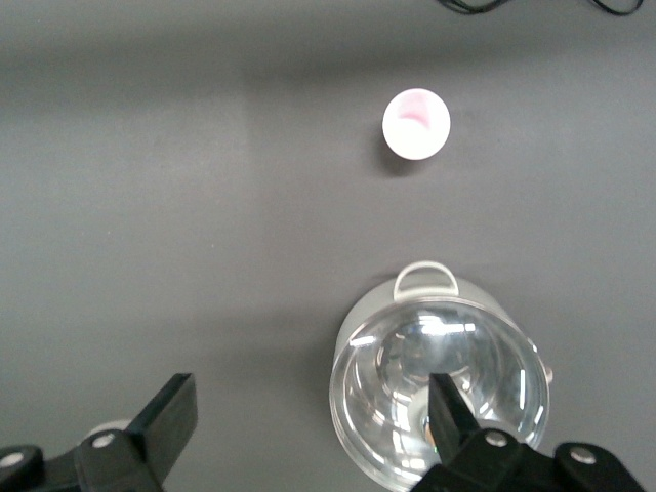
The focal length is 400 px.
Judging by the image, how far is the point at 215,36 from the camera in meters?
0.54

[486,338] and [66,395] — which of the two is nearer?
[486,338]

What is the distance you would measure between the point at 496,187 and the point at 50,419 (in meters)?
0.78

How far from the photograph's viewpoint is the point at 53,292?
0.62 m

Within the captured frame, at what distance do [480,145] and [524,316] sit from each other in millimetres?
244

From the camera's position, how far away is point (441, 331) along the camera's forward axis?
0.54 m

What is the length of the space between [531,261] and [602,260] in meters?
0.09

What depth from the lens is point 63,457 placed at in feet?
0.35

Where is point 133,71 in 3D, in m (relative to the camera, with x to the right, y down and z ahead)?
(-0.280, -0.251, 0.559)

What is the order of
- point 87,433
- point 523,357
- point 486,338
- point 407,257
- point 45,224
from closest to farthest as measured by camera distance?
point 523,357, point 486,338, point 407,257, point 45,224, point 87,433

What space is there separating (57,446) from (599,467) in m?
0.81

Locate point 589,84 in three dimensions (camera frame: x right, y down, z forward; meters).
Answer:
(0.332, -0.209, 0.504)

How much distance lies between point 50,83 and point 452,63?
0.57 m

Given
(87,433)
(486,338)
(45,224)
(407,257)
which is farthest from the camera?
(87,433)

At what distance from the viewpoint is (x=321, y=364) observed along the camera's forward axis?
589 millimetres

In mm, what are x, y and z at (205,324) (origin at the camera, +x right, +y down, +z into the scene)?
(-189, 116, 598)

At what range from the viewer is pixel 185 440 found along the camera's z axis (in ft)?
0.47

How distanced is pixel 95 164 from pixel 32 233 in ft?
0.50

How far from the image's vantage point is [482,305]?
16.73 inches

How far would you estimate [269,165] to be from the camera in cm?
55.7

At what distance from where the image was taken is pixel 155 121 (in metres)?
0.56

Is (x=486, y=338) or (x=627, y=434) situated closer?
(x=486, y=338)

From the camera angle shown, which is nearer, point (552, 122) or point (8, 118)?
point (552, 122)
